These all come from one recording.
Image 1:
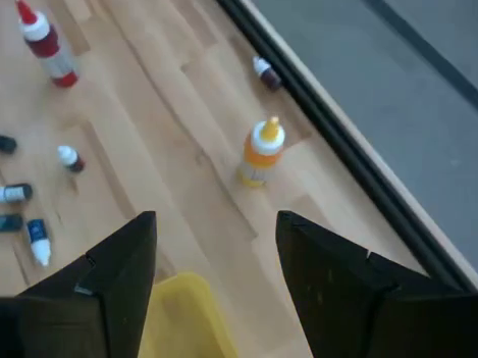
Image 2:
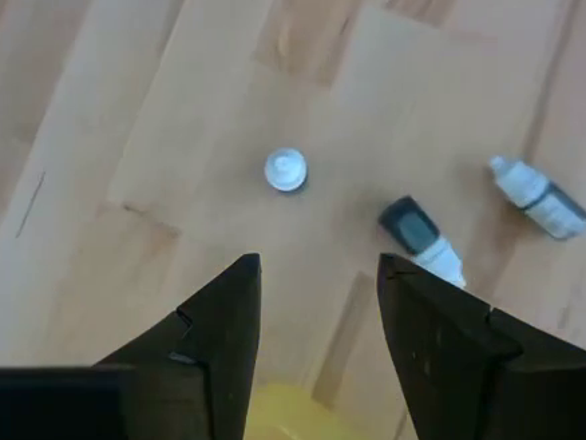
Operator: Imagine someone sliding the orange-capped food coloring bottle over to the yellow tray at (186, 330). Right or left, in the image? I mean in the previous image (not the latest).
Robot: left
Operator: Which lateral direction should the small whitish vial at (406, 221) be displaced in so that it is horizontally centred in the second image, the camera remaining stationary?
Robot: left
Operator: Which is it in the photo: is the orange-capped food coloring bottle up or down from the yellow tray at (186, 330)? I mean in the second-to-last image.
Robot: up
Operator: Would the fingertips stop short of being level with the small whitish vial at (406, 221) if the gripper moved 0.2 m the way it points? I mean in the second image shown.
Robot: No.
